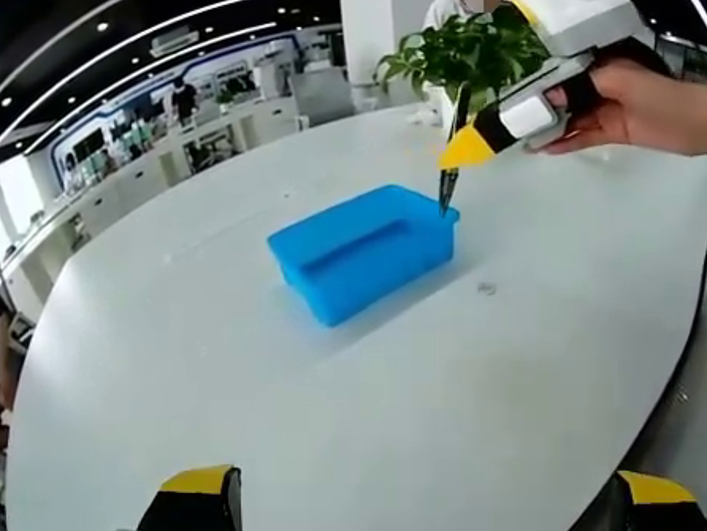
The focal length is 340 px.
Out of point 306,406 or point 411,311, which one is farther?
point 411,311

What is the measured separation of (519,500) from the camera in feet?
0.47

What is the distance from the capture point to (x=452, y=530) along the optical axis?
0.14 m

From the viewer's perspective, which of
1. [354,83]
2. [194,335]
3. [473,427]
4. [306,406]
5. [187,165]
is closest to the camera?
[473,427]

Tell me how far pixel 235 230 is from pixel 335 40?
6.12 m

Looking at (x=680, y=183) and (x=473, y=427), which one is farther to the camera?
(x=680, y=183)

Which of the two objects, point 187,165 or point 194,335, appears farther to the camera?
point 187,165

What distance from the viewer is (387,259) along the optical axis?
0.974 ft

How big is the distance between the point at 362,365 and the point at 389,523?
126 millimetres

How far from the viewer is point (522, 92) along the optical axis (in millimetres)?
175

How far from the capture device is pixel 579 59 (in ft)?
0.46

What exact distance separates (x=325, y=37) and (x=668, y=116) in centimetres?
643.8

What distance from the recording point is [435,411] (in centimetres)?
21.1

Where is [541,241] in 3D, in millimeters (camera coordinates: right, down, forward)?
(213, -33, 342)

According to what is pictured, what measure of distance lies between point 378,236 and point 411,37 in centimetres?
59.5

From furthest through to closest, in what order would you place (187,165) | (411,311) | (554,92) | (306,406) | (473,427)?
1. (187,165)
2. (411,311)
3. (306,406)
4. (473,427)
5. (554,92)

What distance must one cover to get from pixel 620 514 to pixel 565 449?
0.13 m

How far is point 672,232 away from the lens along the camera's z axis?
312 mm

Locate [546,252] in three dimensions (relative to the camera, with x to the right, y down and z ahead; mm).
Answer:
(208, -19, 323)

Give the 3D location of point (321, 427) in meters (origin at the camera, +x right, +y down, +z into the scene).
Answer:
(-0.027, 0.114, 0.221)

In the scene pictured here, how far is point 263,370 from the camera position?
0.28 m

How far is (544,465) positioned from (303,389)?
186 mm

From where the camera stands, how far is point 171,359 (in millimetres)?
316
